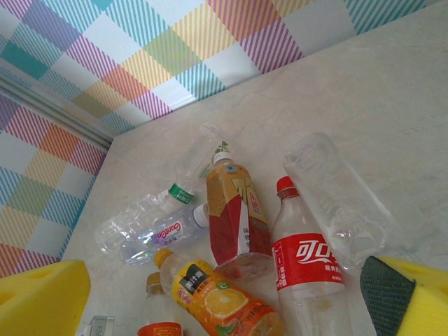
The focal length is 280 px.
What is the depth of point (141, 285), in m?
0.466
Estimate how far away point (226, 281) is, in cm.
31.4
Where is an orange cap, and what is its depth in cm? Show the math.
Location: (162, 253)
Edge pixels: (155, 264), (167, 249)
Apparent size = √((167 - 155)² + (264 - 249)²) = 19 px
True size ≈ 2.6 cm
Depth = focal length × true size / apparent size = 280 × 2.6 / 19 = 38.3 cm
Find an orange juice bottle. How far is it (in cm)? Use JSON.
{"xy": [226, 309], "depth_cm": 27.6}
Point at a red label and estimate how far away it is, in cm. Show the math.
Location: (304, 258)
Edge pixels: (304, 234), (309, 282)
Apparent size = √((309 - 304)² + (282 - 234)²) = 48 px
True size ≈ 4.3 cm
Depth = focal length × true size / apparent size = 280 × 4.3 / 48 = 25.1 cm
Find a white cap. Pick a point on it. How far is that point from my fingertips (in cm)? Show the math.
Where the fingertips would meet: at (225, 272), depth ≈ 9.3 cm
White cap: at (201, 211), depth ≈ 39.4 cm
Forward = object depth - fingertip depth = 39.4 - 9.3 = 30.1 cm
Right of the fingertips ≈ -2.9 cm
Down from the fingertips ≈ 2.6 cm
Straight-line distance = √(forward² + right² + down²) = √(30.1² + (-2.9)² + 2.6²) = 30.4 cm
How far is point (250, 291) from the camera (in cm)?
33.2
